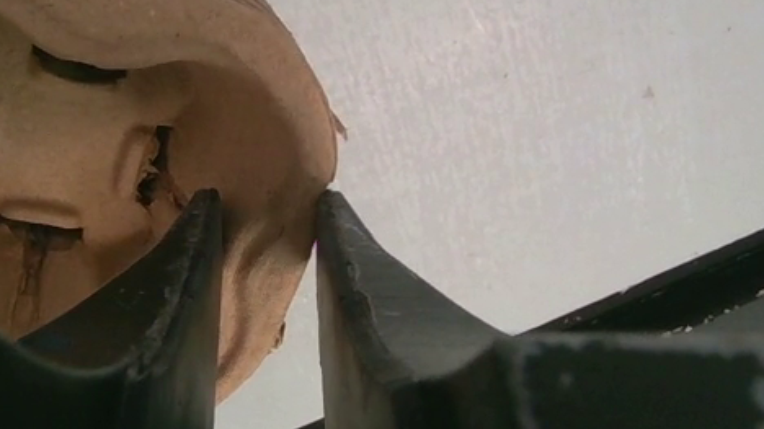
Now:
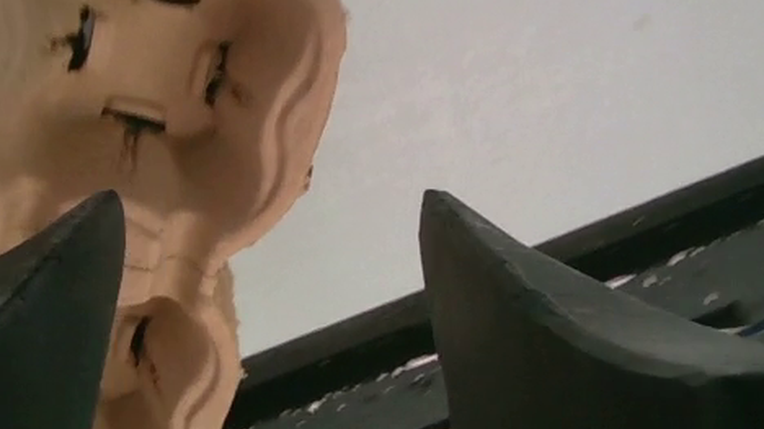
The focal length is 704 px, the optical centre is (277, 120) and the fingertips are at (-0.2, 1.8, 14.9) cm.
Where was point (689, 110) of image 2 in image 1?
[693, 185]
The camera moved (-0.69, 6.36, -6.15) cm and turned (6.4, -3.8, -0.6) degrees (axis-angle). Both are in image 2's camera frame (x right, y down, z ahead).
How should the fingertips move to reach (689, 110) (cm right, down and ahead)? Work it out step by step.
Same point in image 1: (693, 185)
Lens distortion: small
Without the rotation = (693, 185) rotated by (-6.4, 3.8, 0.6) degrees = (766, 275)
Parallax in y = 275 - 110 = 165 px
Pixels from centre = 275 - 120 = 155 px
Depth = (focal length * move down - pixels from centre * move ahead) / parallax = (704 * 6.36 - 155 * (-6.15)) / 165 = (4477.44 - (-953.25)) / 165 = 5430.69 / 165 = 32.9 cm
Right of the camera = (x - centre x) * depth / focal length = (689 - 277) * 32.9 / 704 = 19.3 cm
Down from the camera = (y - centre y) * depth / focal length = (110 - 120) * 32.9 / 704 = -0.5 cm
Offset = (right, down, depth) - fingertips = (19.3, -0.5, 32.9) - (-0.2, 1.8, 14.9) = (19.5, -2.3, 18.0) cm
Between the fingers? no
